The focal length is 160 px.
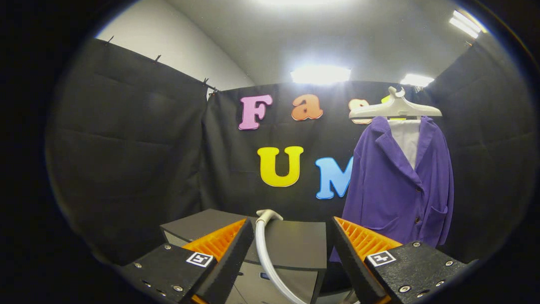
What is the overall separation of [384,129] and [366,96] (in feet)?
2.810

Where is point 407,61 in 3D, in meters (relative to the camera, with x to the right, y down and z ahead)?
(2.119, -1.684, 1.515)

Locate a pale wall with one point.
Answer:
(166, 46)

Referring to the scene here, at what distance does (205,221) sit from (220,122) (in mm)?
829

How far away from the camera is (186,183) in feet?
3.165

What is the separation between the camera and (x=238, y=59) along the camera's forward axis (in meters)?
1.972

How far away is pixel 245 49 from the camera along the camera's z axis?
69.13 inches

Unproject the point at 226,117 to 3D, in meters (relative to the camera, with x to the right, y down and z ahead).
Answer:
(-0.325, -0.289, 1.155)

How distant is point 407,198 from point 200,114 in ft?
4.353

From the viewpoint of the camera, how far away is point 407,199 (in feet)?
1.145

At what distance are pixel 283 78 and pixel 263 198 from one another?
2.409 meters

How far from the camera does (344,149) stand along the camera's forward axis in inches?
39.23

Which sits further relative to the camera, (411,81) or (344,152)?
(411,81)

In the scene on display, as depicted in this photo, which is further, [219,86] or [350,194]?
[219,86]

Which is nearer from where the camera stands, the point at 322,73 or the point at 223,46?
the point at 223,46

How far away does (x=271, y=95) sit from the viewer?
117.9 centimetres

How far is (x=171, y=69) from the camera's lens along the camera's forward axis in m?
0.857

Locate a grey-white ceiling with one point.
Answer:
(392, 38)

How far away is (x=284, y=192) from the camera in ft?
3.377
